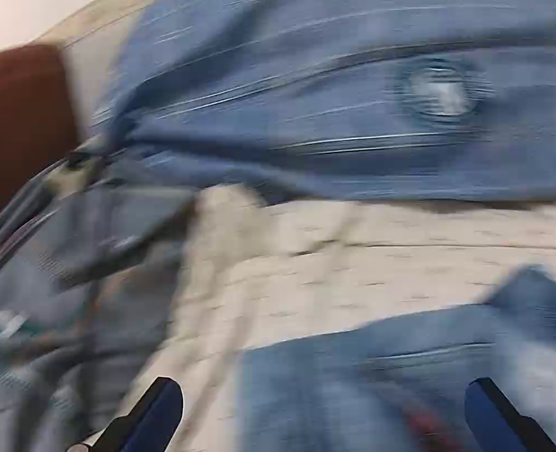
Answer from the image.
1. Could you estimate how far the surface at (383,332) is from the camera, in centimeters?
22.1
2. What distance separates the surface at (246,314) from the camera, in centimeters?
34.8
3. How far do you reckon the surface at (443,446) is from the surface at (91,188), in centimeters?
51.6
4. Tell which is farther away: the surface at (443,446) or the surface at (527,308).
surface at (527,308)
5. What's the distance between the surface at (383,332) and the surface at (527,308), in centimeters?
12.6
